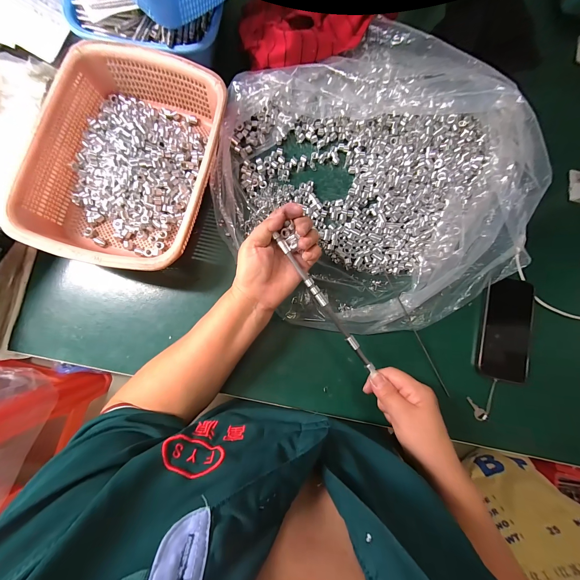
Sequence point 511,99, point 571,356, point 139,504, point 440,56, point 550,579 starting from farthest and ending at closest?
point 550,579
point 571,356
point 440,56
point 511,99
point 139,504

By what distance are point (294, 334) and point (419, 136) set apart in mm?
374

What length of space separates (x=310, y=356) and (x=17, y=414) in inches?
32.75

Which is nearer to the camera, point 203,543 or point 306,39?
point 203,543

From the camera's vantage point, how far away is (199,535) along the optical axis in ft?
0.436

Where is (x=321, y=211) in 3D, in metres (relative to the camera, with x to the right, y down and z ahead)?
(0.050, -0.125, 0.408)

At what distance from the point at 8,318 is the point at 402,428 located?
1.718 feet

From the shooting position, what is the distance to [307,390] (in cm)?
37.6

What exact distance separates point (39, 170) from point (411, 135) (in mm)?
534

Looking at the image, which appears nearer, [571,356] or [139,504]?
[139,504]

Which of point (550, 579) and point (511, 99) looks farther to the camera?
point (550, 579)

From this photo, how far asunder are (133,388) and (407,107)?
1.856 feet

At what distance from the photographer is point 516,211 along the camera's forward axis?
360 mm

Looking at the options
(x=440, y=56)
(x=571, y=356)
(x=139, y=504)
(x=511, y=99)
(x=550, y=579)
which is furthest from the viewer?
(x=550, y=579)

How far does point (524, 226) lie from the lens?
1.186ft

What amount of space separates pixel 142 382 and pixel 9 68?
0.486 metres

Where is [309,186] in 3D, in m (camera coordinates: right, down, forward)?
(0.031, -0.166, 0.412)

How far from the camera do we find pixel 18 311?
1.173 feet

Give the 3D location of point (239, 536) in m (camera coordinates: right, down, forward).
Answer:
(-0.028, 0.137, 0.142)

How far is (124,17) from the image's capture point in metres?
0.349

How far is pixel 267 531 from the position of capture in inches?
6.03

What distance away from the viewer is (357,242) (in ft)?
1.337

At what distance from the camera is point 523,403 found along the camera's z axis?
54.0 cm
